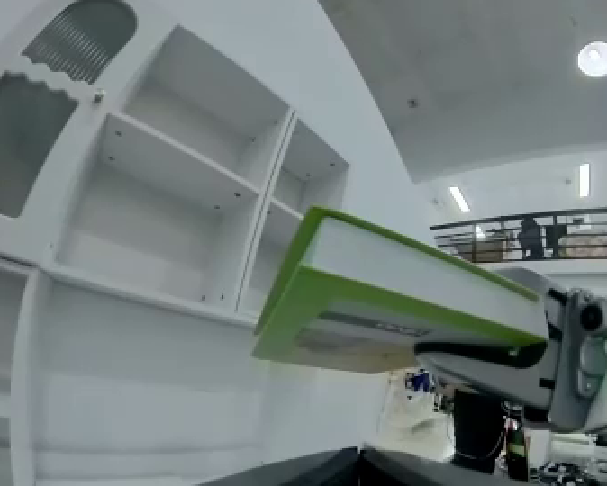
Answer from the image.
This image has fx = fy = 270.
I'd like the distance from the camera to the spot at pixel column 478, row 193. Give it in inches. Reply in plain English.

The distance from the camera to the spot at pixel column 478, row 193 is 212.4 in.

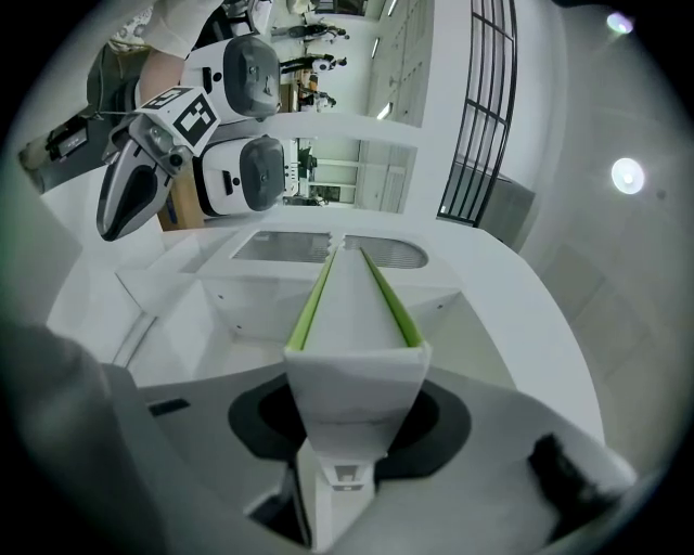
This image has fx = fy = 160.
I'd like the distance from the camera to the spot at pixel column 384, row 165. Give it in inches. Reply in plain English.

The distance from the camera to the spot at pixel column 384, row 165 is 102.8 in.

